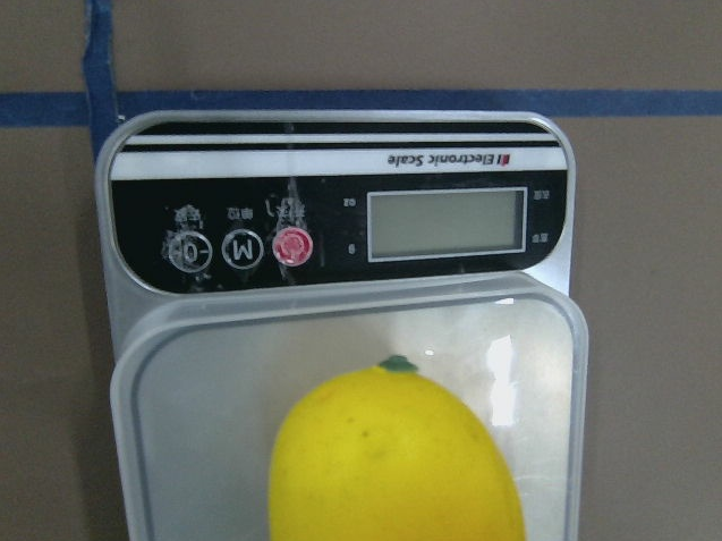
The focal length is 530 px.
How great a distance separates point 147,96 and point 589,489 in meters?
0.222

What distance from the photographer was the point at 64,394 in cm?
16.6

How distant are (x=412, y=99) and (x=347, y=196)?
4.5 centimetres

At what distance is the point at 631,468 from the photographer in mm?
223

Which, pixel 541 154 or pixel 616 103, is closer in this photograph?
pixel 541 154

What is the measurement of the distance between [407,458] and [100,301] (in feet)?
0.342

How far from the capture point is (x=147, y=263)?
145mm

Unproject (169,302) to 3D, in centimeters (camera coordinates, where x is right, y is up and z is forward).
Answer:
(-5.4, -0.9, 14.9)

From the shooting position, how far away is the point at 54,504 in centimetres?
17.1

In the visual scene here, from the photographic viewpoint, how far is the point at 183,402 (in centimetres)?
14.3

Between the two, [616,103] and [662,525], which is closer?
[616,103]

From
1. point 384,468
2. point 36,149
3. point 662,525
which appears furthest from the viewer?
point 662,525

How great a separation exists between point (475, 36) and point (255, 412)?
13.9cm

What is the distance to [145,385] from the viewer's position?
13.9cm

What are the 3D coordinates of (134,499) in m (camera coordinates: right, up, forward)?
(-0.062, -0.063, 0.144)

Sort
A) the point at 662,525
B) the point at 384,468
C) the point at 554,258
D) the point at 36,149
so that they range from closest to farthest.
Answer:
the point at 384,468 → the point at 36,149 → the point at 554,258 → the point at 662,525

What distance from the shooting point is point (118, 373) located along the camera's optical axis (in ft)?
0.452

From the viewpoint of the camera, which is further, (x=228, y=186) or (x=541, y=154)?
(x=541, y=154)

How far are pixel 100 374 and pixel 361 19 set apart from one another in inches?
5.49

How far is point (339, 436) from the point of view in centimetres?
13.8

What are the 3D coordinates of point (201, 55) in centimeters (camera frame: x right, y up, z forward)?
(-4.8, 6.4, 15.8)

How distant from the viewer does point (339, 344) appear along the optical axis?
5.98 inches

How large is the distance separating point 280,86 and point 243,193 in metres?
0.040
